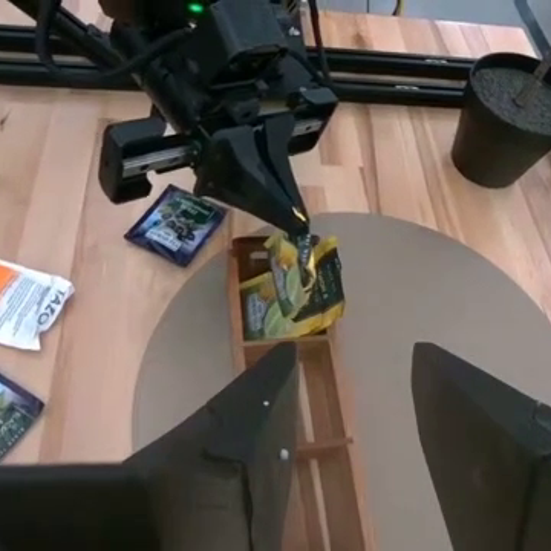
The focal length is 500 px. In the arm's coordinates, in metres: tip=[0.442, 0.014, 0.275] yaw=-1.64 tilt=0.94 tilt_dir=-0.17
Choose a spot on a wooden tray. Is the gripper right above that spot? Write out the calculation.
Wooden tray: pixel (326, 525)
Where the gripper would land: (274, 524)
Offset right in the image ≈ 0.035 m
Offset up in the image ≈ -0.001 m
Image right, in the arm's axes = (cos(yaw), sin(yaw)) = (cos(-1.64), sin(-1.64)) = (-0.069, -0.998)
Image up, in the arm's axes = (-sin(yaw), cos(yaw)) = (0.998, -0.069)
Move = offset right × image right + offset up × image up = 0.035 × (-0.069, -0.998) + (-0.001) × (0.998, -0.069) = (-0.003, -0.035) m
Target = tip + move = (0.442, 0.014) + (-0.003, -0.035) = (0.439, -0.021) m
Length of the move = √((-0.003)² + (-0.035)²) = 0.035 m
Lined up (within 0.02 m)? 0.035 ≥ 0.02, so no
